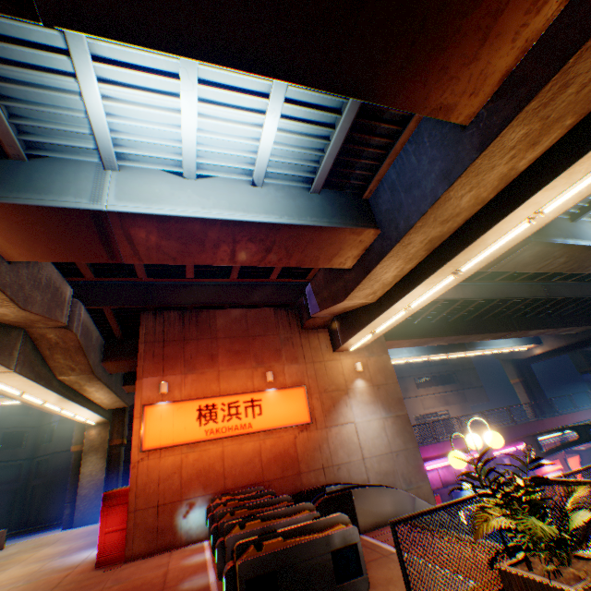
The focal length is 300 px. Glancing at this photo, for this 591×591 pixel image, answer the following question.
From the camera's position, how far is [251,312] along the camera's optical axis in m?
14.9

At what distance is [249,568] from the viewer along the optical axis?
4250 mm

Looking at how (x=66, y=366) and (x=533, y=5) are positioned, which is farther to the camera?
(x=66, y=366)

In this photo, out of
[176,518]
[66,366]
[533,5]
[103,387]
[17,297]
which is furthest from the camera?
[103,387]

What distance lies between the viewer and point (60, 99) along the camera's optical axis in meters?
5.91

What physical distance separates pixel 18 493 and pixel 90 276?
106ft

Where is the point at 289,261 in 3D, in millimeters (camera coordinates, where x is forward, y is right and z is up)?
(9617, -195, 1097)

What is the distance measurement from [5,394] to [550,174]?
2208 cm

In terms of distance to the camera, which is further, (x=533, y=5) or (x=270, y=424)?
(x=270, y=424)

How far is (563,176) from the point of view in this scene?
5.87 metres

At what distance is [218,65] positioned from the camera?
446cm

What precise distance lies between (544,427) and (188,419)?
25669 mm

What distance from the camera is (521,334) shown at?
1058 inches

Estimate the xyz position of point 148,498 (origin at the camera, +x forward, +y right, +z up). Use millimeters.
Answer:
(10328, -5148, -7084)

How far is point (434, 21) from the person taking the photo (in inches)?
175

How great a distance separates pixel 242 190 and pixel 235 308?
770 centimetres

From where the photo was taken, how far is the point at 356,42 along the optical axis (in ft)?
14.8

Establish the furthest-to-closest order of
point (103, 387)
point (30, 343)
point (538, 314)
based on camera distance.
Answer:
point (538, 314), point (103, 387), point (30, 343)

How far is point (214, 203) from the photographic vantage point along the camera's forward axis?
752 centimetres

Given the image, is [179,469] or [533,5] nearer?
[533,5]

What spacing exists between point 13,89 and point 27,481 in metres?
38.7

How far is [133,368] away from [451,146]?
1786cm

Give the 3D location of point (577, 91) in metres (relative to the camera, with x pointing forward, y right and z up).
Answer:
(4.95, 4.72, 3.41)
